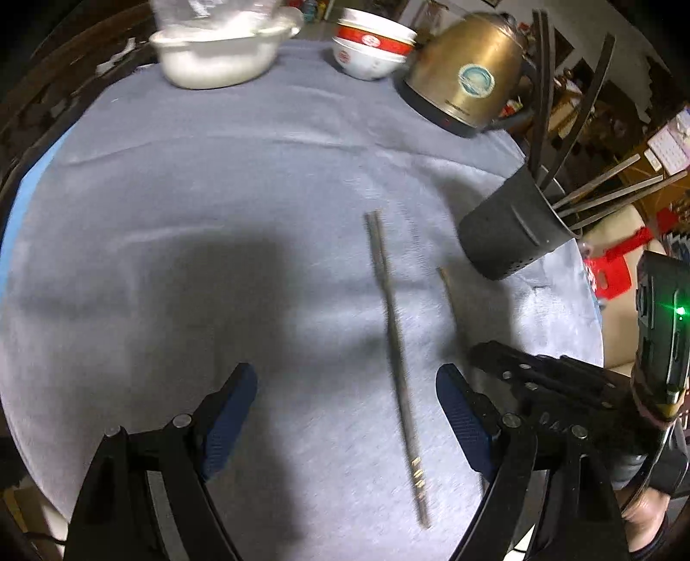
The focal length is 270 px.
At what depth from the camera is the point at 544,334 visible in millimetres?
233

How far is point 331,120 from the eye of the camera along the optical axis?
0.797ft

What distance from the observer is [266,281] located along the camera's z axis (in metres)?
0.163

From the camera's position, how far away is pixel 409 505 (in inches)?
5.42

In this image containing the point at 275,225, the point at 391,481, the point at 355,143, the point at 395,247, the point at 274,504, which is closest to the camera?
the point at 274,504

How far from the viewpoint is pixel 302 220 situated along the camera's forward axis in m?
0.187

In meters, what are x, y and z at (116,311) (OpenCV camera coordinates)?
(-0.147, 0.010, 0.123)

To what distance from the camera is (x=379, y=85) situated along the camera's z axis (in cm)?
32.0

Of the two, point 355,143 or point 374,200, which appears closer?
point 374,200

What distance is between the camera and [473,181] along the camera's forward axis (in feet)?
0.928

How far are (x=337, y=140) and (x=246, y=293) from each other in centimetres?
17.9

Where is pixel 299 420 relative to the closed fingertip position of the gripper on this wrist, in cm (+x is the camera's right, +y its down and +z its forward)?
(-2.6, 3.7, 1.0)

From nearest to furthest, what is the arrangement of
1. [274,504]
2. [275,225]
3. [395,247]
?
[274,504] < [275,225] < [395,247]

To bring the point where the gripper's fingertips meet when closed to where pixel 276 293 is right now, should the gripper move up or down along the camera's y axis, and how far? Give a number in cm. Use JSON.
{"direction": "up", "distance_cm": 3.6}

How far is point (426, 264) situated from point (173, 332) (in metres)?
0.189

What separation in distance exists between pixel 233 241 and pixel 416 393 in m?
0.161

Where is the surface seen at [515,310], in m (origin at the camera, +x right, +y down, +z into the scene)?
(0.169, 0.014, 0.224)

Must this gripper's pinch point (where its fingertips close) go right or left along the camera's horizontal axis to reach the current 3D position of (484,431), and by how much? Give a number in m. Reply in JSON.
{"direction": "right", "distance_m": 0.044}

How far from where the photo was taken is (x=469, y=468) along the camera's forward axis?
159 millimetres

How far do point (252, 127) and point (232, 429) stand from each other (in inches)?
9.94

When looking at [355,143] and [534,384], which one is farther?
[355,143]

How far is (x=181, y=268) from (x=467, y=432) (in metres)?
0.177

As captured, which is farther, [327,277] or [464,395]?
[327,277]

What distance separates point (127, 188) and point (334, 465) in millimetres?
258

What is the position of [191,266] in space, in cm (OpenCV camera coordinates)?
(-9.9, -2.0, 15.0)

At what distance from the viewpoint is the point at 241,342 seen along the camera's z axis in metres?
0.146

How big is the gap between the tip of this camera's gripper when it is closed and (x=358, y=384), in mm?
36
